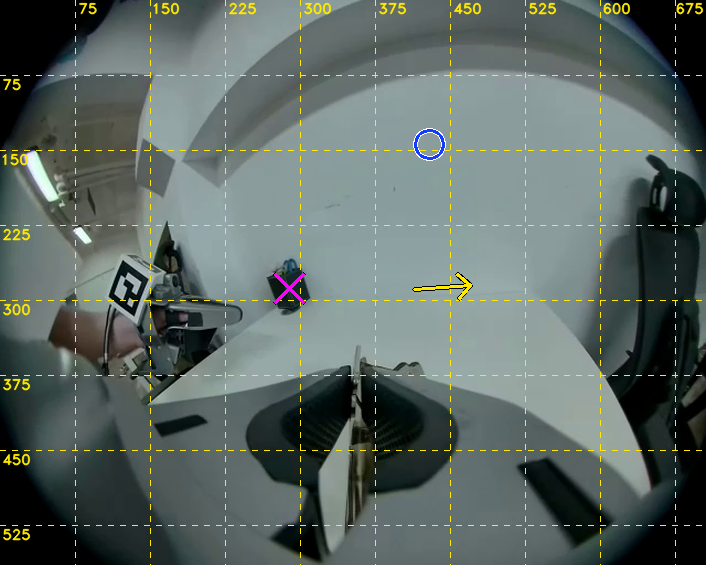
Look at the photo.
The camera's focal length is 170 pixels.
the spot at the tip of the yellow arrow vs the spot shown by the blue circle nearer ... The spot shown by the blue circle.
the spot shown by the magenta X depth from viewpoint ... 57 cm.
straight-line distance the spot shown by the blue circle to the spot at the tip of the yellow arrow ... 39 cm.
